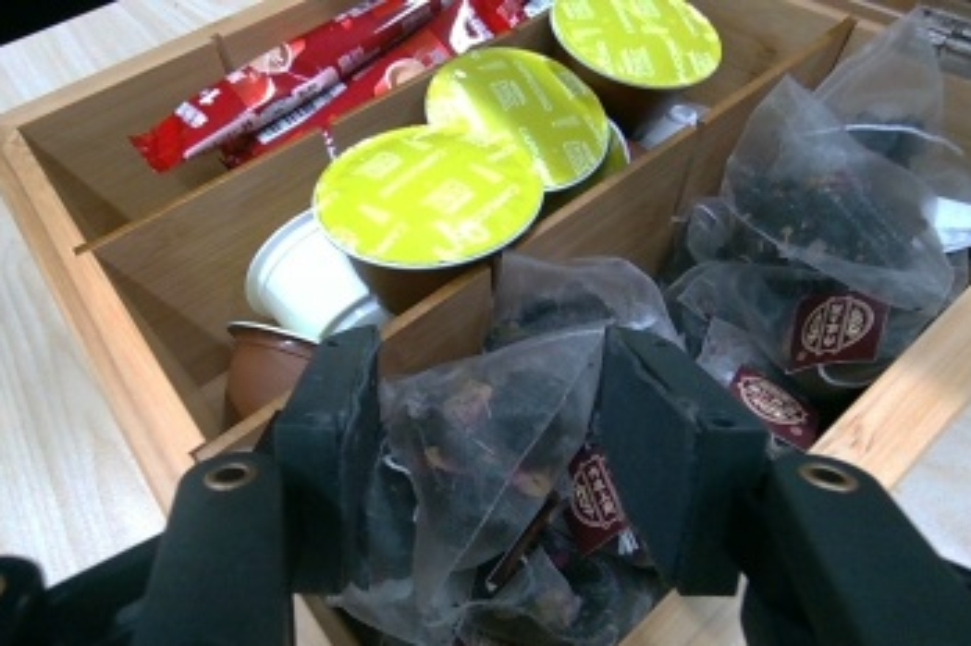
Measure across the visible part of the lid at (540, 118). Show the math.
Physical size ≈ 5.2 cm
Edges: (446, 66), (603, 154)
Size in pixels = √((603 - 446)² + (154 - 66)²) = 180 px
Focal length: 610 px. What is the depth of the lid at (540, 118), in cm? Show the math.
Depth = focal length × physical size / size in pixels = 610 × 5.2 / 180 = 17.6 cm
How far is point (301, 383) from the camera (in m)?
0.08
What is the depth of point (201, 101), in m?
0.17
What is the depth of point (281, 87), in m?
0.18
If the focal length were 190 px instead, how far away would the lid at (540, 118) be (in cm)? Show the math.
Depth = focal length × physical size / size in pixels = 190 × 5.2 / 180 = 5.5 cm
